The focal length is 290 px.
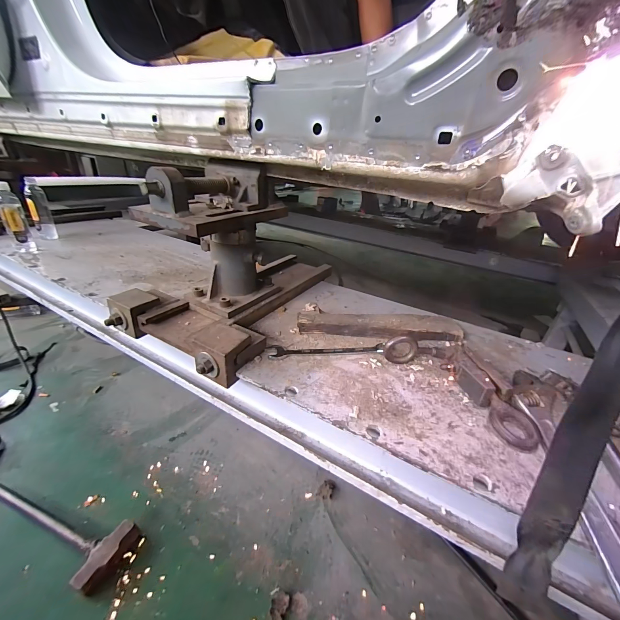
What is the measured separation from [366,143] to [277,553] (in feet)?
3.098

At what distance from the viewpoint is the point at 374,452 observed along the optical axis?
523 millimetres

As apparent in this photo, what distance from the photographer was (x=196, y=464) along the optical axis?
941 millimetres

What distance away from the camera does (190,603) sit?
0.665m

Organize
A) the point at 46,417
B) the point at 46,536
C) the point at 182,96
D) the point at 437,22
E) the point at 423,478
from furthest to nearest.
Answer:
the point at 46,417
the point at 46,536
the point at 182,96
the point at 423,478
the point at 437,22

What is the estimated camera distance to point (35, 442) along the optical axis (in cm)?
103.0

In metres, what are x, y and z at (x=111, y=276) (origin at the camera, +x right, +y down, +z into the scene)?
(-0.592, -0.099, 0.872)

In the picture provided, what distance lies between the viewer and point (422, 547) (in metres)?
0.805

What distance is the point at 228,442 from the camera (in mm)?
1005

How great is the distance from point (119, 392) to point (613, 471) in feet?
4.873

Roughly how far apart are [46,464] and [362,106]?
1.348 m

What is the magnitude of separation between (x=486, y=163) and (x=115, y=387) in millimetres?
1476

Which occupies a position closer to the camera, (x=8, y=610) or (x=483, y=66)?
(x=483, y=66)

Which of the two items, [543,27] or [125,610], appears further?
[125,610]

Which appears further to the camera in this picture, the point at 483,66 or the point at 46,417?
the point at 46,417

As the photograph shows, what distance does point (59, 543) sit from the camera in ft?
2.426

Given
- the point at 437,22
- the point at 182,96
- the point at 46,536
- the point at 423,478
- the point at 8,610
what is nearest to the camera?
the point at 437,22

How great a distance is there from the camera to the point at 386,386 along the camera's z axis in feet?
1.738

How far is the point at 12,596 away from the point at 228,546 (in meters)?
0.470

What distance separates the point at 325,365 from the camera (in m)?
0.571

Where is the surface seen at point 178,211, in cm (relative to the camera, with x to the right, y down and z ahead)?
(-22.3, -16.8, 49.4)

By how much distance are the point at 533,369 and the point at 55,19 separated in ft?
4.418

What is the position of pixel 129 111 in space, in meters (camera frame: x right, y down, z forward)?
(-0.389, -0.428, 0.629)
